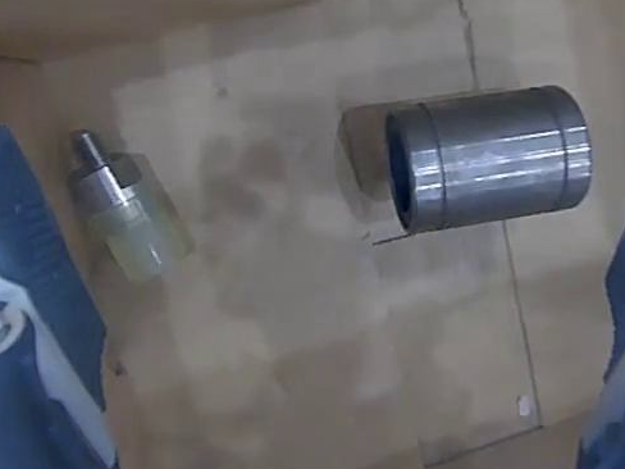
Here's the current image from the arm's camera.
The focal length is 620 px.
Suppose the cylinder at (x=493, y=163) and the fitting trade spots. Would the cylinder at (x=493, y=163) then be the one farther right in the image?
no
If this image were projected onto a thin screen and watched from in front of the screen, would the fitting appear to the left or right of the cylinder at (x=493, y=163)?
left
